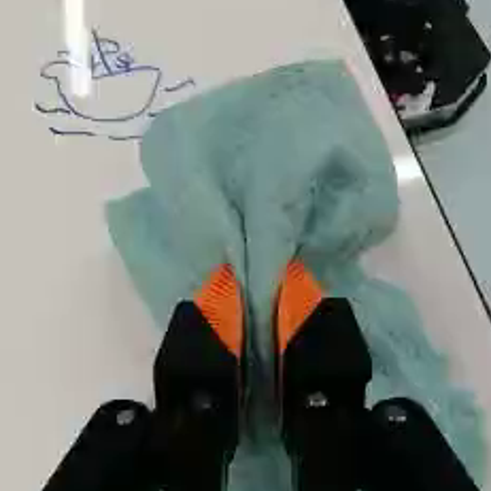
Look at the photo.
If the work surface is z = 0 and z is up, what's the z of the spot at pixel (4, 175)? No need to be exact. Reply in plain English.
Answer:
Its height is 0 inches.
